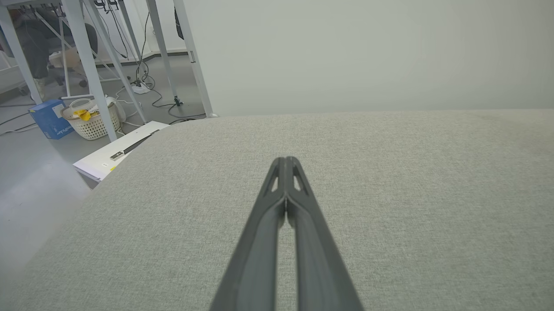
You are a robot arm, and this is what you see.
Could you tell me how far apart the surface at (137, 11) and the surface at (464, 62) really are? Answer: Approx. 288.3 cm
quick q: the surface at (419, 63) farther from cam than the surface at (106, 255)? True or false? Answer: True
If you measured straight from the surface at (106, 255) to the surface at (419, 63) with a ruler, what would you get? Answer: Approx. 70.1 cm
How far into the scene is the surface at (475, 254), counting from the camera? Answer: Approx. 18.4 cm
